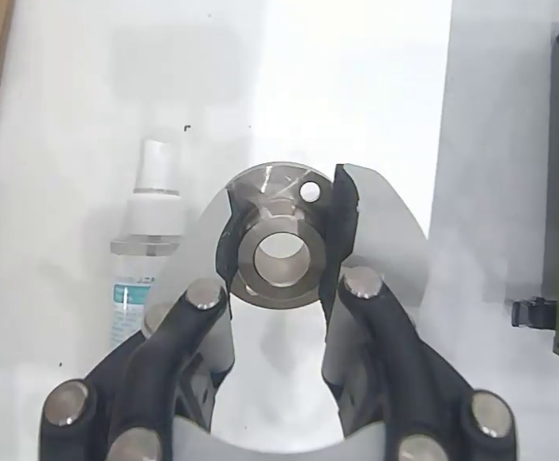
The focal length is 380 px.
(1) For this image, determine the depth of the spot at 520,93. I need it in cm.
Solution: 75.6 centimeters
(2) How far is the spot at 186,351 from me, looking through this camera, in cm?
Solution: 8.0 centimeters
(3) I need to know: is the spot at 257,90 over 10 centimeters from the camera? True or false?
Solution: true
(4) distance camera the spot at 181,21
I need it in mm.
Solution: 199 millimeters
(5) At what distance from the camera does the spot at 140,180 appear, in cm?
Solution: 20.1 centimeters
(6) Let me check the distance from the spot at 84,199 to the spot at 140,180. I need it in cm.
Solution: 3.5 centimeters
